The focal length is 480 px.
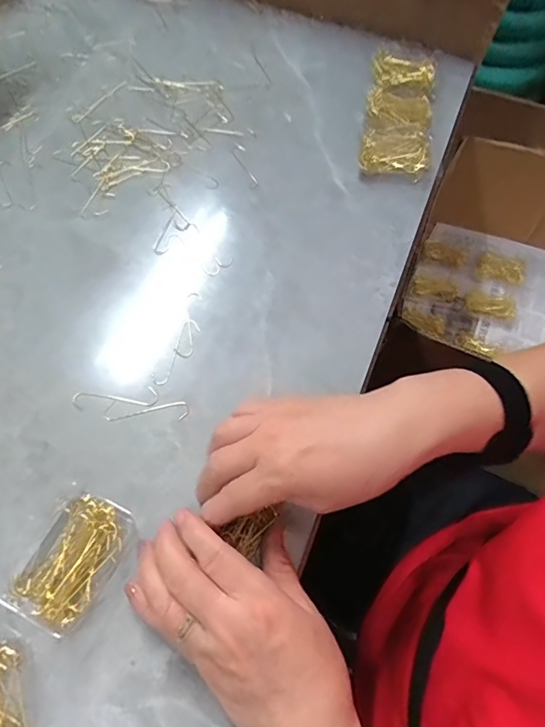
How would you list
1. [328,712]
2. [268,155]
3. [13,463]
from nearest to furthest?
[328,712], [13,463], [268,155]

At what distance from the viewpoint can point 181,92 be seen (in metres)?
0.545

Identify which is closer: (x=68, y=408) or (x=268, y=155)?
(x=68, y=408)

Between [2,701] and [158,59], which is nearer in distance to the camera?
[2,701]

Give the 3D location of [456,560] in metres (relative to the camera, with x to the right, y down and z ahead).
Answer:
(0.144, 0.155, 0.374)

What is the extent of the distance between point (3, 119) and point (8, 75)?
7.9 cm

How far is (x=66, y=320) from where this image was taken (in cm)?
39.5

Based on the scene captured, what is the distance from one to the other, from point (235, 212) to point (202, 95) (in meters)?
0.189

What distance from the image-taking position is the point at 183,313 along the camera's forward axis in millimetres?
395

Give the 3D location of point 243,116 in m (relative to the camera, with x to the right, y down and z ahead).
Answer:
(-0.033, -0.276, 0.532)

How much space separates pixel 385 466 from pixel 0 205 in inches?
16.73

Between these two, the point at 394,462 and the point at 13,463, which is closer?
the point at 394,462

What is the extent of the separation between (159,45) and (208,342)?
44.1 cm

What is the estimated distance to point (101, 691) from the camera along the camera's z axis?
0.281 m

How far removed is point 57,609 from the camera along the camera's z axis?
0.288m

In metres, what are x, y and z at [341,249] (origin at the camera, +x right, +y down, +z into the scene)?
(0.064, -0.106, 0.441)

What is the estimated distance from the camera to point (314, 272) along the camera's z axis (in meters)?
0.429

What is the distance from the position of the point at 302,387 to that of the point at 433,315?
0.424 metres

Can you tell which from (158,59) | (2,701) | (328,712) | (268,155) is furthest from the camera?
(158,59)

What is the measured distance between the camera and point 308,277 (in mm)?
426

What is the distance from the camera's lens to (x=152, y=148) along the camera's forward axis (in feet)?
1.634

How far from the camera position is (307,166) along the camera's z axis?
49.3 cm

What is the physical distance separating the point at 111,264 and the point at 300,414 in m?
0.243
